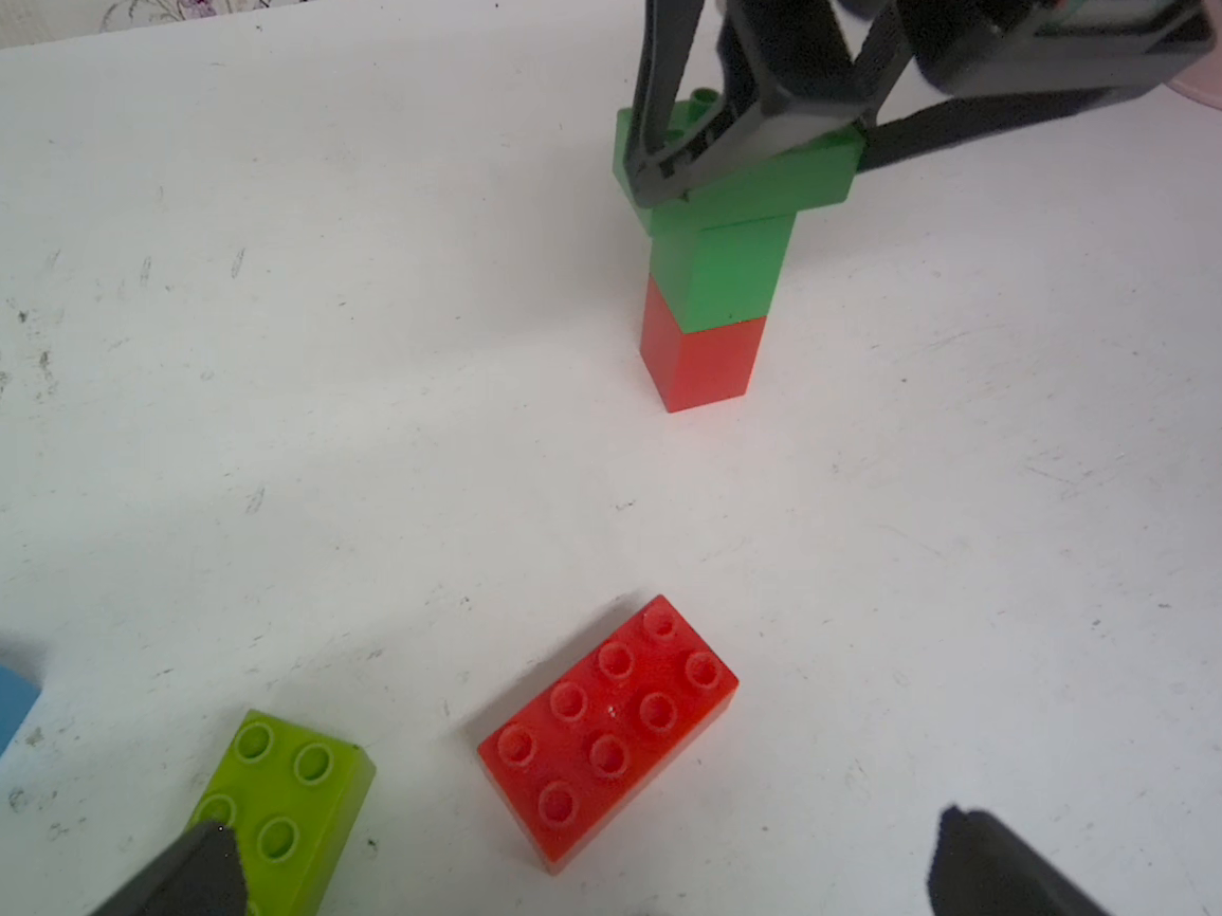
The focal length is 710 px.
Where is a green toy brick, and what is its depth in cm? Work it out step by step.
Position in the image: (716, 267)
Opposite edges: (658, 286), (780, 267)
Apparent size = √((780 − 658)² + (286 − 267)²) = 123 px
Actual size ≈ 3.9 cm
Distance from the camera = focal length × actual size ÷ apparent size = 710 × 3.9 ÷ 123 = 22.5 cm
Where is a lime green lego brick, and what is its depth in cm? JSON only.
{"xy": [286, 787], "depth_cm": 16.8}
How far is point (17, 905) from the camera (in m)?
0.169
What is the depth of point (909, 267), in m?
0.317
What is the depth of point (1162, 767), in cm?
19.8
